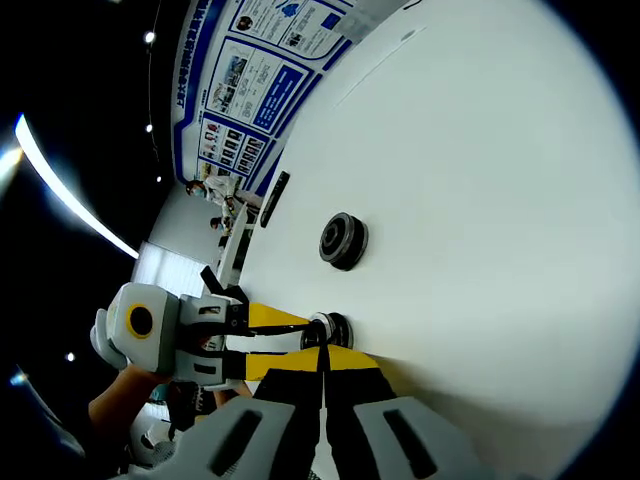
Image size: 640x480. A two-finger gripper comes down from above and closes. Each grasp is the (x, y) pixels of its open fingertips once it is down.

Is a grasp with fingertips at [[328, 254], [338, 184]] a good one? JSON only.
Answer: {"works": false, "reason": "finger_hits_object"}

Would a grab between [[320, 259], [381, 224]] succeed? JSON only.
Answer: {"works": true}

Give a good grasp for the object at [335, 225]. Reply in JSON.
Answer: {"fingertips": [[330, 278], [362, 206]]}

